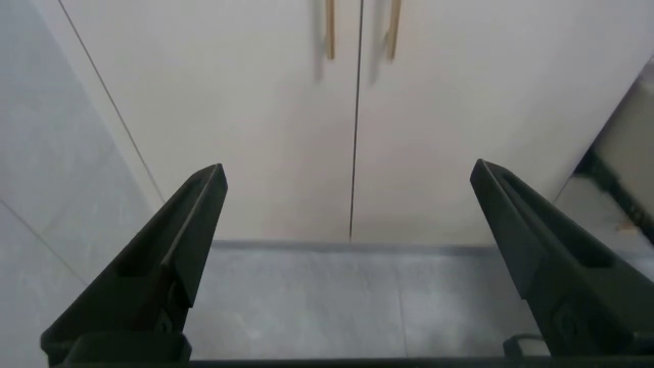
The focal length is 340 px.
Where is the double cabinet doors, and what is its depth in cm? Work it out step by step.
Position in the image: (459, 122)
Opposite edges: (125, 122), (604, 122)
Apparent size = 604 - 125 = 479 px
True size ~ 76.9 cm
Distance from the camera = focal length * true size / apparent size = 340 * 76.9 / 479 = 54.6 cm
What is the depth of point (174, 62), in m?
0.483
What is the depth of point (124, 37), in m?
0.460
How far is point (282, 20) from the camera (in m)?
0.436
